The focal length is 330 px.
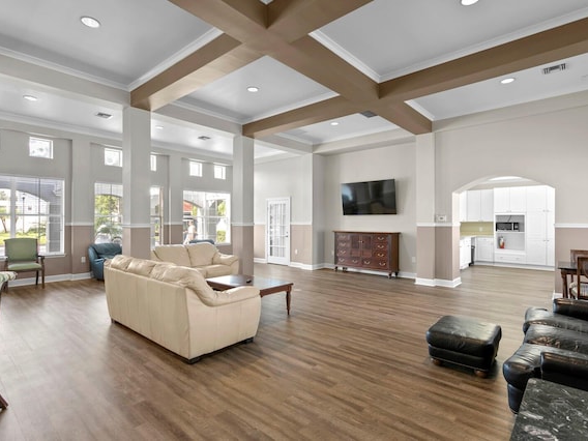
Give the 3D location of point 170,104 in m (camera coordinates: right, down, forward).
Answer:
(-2.10, -1.97, 5.63)

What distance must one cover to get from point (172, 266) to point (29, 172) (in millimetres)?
5591

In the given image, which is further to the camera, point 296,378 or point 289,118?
point 289,118

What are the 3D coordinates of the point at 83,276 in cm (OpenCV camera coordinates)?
(-472, 126, 745)

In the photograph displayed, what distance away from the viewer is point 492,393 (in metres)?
2.58

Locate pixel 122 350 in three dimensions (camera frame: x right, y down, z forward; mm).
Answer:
(-1770, 1343, 3437)

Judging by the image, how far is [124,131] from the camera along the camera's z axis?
529 cm

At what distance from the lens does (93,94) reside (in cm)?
476

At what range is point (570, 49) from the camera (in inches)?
135

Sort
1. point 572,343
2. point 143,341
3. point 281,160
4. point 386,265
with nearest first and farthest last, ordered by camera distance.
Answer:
point 572,343, point 143,341, point 386,265, point 281,160

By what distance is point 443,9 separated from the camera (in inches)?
127

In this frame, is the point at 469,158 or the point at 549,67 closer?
the point at 549,67

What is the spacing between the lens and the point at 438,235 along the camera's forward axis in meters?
6.75

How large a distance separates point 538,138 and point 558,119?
0.37 meters

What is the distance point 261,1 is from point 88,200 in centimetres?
646

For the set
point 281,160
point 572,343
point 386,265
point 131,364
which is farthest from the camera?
point 281,160

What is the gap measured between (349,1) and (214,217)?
27.7 feet

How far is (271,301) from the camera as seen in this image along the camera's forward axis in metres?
5.41

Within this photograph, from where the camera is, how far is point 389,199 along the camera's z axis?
7.90 meters

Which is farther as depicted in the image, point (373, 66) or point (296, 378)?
point (373, 66)

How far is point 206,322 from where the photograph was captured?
10.3 feet

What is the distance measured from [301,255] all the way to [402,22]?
21.6 feet

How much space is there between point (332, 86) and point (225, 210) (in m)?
7.08
